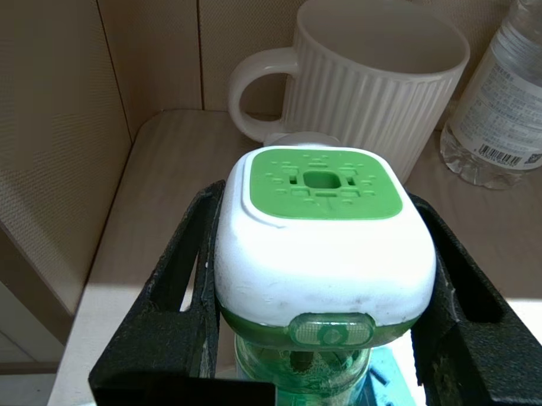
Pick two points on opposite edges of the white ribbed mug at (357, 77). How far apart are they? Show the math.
Actual span ≈ 10.6 cm
Endpoints: (261, 51), (447, 102)
Span in pixels = √((447 − 261)² + (102 − 51)²) = 193 px
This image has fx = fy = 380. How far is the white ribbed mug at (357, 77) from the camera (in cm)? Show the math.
Distance = focal length × actual span ÷ span in pixels = 380 × 10.6 ÷ 193 = 20.9 cm
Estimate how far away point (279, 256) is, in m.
0.08
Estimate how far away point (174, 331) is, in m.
0.07
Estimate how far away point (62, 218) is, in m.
0.18
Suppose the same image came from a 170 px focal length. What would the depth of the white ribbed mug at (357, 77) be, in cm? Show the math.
Distance = focal length × actual span ÷ span in pixels = 170 × 10.6 ÷ 193 = 9.3 cm
